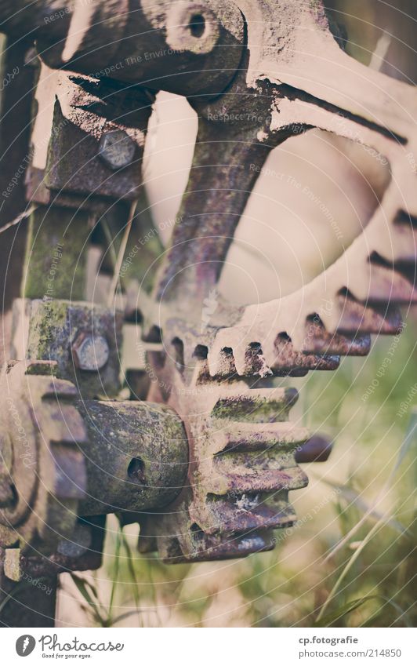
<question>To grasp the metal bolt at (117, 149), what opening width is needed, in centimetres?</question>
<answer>2.1 centimetres</answer>
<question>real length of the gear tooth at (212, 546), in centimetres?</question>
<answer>6.5 centimetres</answer>
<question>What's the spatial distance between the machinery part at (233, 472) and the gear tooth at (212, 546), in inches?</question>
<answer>1.8 inches</answer>
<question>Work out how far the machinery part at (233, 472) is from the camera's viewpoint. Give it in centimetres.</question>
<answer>72.9 centimetres</answer>
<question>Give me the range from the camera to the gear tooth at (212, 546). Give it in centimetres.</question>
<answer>74.1 centimetres</answer>
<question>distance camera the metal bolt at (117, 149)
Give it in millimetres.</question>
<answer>737 millimetres</answer>
